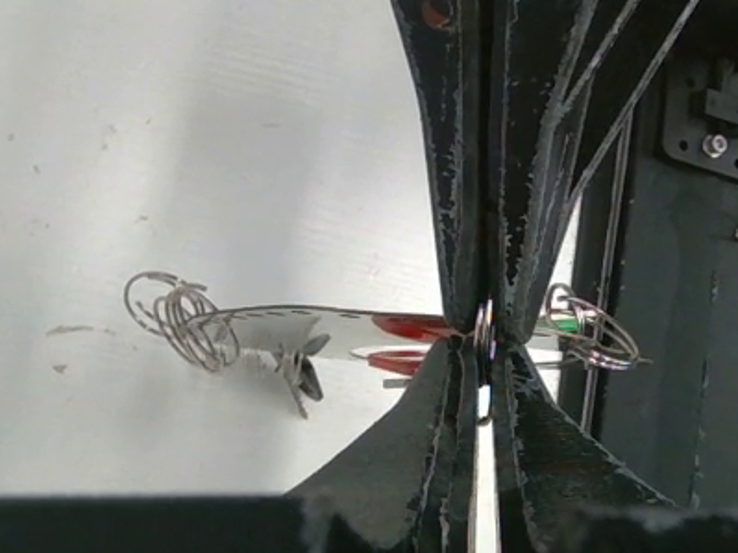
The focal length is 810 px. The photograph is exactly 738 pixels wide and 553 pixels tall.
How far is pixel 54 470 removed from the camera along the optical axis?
0.357 m

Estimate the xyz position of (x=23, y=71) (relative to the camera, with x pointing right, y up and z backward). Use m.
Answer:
(-0.148, 0.089, -0.372)

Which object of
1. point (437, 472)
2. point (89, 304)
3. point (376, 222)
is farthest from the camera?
point (376, 222)

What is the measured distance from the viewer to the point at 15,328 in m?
0.360

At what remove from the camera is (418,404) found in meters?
0.109

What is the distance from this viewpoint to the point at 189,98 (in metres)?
0.388

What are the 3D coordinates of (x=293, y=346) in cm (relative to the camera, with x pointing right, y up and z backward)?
(-3.3, -3.2, -37.9)

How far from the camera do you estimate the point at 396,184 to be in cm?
40.6

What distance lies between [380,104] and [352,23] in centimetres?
4.4

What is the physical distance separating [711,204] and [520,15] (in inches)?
15.52

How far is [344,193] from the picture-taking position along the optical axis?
0.400m

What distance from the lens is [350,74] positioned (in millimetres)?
408

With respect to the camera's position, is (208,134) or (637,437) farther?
(637,437)

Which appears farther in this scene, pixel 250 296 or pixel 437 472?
pixel 250 296

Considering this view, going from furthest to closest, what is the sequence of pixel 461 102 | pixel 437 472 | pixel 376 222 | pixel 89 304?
pixel 376 222 → pixel 89 304 → pixel 461 102 → pixel 437 472

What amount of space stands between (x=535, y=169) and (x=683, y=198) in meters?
0.371

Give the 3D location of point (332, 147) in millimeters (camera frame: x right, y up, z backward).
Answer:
(-17, 64, -401)

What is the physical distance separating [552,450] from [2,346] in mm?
318

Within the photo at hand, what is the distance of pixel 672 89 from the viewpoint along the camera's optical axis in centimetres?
44.7

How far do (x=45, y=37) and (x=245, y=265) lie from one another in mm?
132

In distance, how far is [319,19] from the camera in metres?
0.407

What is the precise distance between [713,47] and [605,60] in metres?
0.365

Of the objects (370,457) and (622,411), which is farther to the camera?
(622,411)
